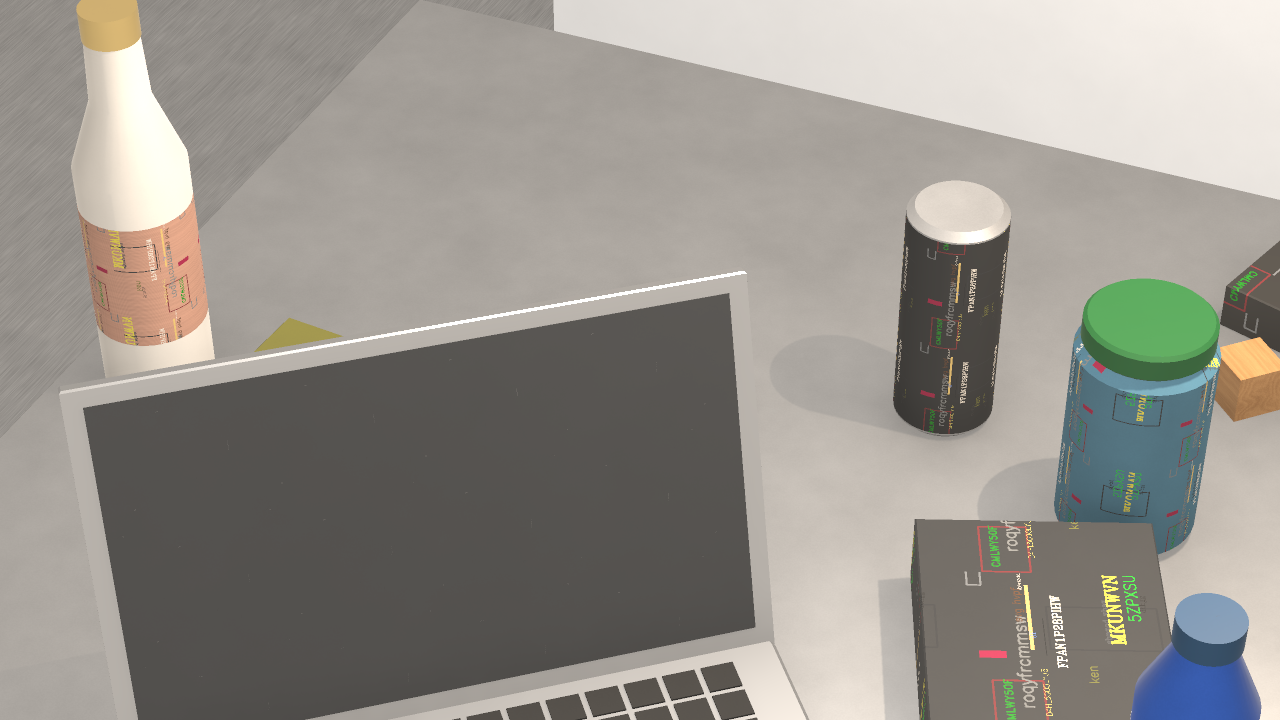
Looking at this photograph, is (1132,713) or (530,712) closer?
(1132,713)

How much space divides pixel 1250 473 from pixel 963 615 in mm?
225

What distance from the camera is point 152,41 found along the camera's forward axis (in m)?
3.218

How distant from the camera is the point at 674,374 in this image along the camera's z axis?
4.106ft

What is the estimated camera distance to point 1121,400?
1.309 m

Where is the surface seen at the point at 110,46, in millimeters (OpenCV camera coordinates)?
(-262, -155, 1351)

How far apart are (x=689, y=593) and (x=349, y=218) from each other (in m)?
0.417

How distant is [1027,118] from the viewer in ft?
6.333

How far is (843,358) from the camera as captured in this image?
4.929 ft

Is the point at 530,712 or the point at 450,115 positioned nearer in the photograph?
the point at 530,712

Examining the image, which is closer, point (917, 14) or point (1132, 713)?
point (1132, 713)

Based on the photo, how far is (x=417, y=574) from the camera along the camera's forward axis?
1.253m

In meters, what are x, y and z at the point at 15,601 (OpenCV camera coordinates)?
(-0.310, 0.120, 1.356)

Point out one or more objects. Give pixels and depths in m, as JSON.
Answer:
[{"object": "can", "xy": [950, 307], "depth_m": 1.391}, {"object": "block", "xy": [1248, 380], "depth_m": 1.443}]

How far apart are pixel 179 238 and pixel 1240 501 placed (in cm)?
56.6

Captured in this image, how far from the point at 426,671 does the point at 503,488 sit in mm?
96

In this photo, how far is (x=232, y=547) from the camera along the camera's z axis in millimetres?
1224

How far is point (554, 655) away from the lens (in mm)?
1286
